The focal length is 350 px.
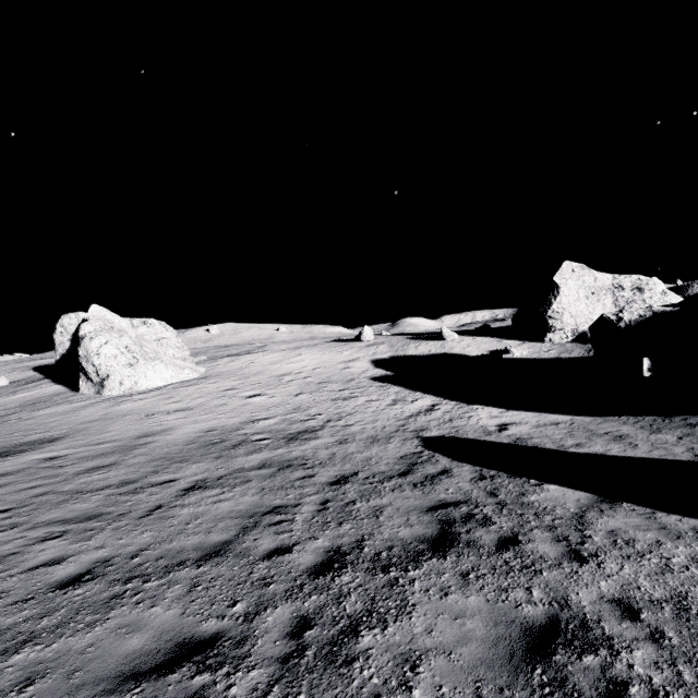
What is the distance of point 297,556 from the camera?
6.09 meters

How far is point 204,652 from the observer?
13.3 feet

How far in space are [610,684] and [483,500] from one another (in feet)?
16.1

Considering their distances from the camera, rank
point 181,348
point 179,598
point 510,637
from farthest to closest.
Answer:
point 181,348
point 179,598
point 510,637

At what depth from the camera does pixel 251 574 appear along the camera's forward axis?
18.4ft

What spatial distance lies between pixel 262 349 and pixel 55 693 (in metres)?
39.1

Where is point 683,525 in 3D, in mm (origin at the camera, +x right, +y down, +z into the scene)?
(6334, 3338, 6613)

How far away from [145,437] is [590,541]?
16259 mm

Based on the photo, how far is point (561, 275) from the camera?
32.5 m

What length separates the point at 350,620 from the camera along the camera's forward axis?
14.7 ft

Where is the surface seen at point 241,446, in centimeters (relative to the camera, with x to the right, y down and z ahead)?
(-424, 385, 1378)

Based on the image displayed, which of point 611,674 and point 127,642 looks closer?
point 611,674

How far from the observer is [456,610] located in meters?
4.56

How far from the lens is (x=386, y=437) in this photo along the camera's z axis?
14.5m

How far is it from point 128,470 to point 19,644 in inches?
313

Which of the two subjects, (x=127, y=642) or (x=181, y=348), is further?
(x=181, y=348)

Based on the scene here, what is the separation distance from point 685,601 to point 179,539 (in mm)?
8112

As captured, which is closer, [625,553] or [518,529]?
[625,553]

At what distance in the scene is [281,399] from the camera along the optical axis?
73.0ft

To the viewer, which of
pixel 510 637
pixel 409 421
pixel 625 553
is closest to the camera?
pixel 510 637

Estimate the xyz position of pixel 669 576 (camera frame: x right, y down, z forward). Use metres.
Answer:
(4.64, 3.30, 5.06)

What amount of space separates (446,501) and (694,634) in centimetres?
464

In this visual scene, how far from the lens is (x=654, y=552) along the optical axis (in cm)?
571
